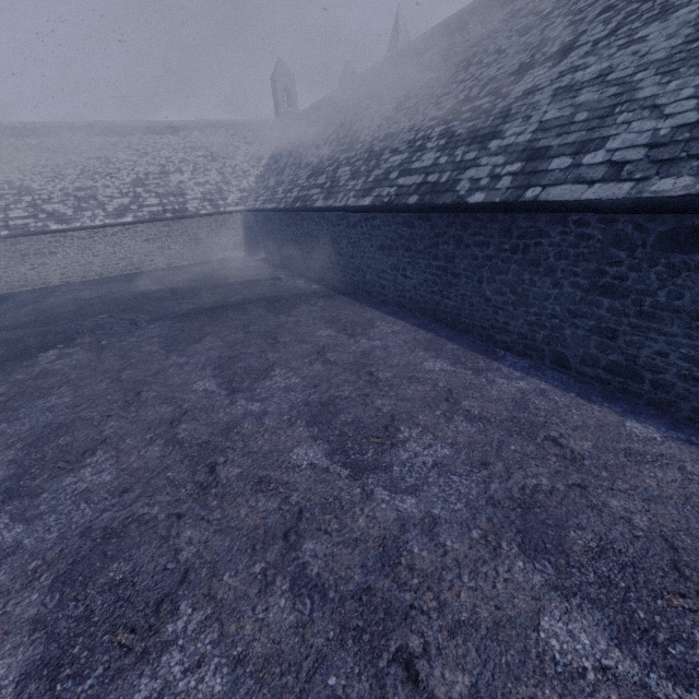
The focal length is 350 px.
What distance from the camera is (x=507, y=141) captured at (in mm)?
7027

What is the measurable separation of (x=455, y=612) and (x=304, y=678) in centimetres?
132

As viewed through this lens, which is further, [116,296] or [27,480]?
[116,296]

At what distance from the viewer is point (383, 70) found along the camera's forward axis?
16.9 metres

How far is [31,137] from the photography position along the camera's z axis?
2166 cm

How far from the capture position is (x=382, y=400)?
604 cm

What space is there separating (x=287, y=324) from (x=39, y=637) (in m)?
7.75

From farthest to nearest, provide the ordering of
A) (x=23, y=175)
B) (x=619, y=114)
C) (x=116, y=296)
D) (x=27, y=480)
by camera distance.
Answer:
(x=23, y=175) > (x=116, y=296) > (x=619, y=114) > (x=27, y=480)

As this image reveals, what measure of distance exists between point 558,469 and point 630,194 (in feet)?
12.1

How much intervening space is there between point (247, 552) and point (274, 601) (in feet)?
2.08

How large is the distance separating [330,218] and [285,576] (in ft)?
38.2

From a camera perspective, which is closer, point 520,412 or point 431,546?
point 431,546

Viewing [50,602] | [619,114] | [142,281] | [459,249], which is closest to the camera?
[50,602]

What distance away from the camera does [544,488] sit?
404 centimetres

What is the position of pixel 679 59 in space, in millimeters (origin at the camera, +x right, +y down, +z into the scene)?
(4845, -4252, 5125)

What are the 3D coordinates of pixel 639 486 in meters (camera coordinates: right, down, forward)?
(3.28, 1.55, 3.95)

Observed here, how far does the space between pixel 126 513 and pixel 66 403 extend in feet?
13.4

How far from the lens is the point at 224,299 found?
13359mm

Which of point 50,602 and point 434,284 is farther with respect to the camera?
point 434,284

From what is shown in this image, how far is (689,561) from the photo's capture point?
3.17 metres

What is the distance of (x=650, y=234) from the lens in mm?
4633

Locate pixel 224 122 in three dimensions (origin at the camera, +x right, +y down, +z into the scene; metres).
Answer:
(-9.50, -17.21, 26.55)

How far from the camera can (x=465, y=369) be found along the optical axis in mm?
6746
